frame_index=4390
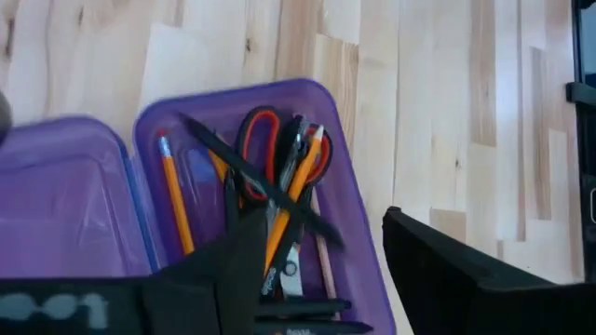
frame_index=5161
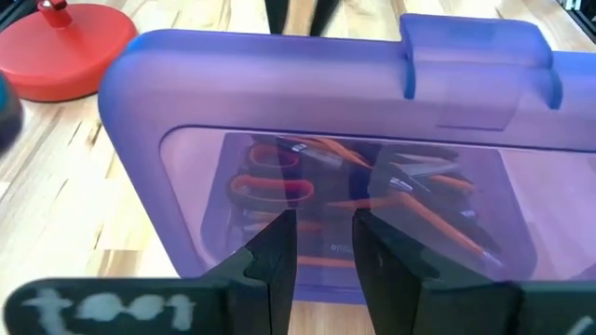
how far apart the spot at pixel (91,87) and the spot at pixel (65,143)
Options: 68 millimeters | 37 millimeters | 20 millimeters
68 millimeters
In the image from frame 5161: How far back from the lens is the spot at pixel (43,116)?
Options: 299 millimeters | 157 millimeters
299 millimeters
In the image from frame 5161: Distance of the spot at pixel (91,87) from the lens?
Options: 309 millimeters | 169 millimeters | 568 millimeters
309 millimeters
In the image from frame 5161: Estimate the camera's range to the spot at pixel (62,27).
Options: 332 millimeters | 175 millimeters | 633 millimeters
332 millimeters
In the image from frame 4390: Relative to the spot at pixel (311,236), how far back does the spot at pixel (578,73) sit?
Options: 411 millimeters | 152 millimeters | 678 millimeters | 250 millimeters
152 millimeters
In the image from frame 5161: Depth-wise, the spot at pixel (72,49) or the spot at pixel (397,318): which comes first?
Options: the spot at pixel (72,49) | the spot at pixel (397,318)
the spot at pixel (397,318)
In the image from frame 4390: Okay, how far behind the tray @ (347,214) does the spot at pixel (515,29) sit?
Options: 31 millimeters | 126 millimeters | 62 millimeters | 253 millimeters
126 millimeters
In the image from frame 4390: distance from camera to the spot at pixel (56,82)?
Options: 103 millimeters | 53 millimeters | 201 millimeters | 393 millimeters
201 millimeters
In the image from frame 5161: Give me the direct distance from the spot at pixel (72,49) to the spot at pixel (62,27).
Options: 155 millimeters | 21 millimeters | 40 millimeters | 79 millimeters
40 millimeters
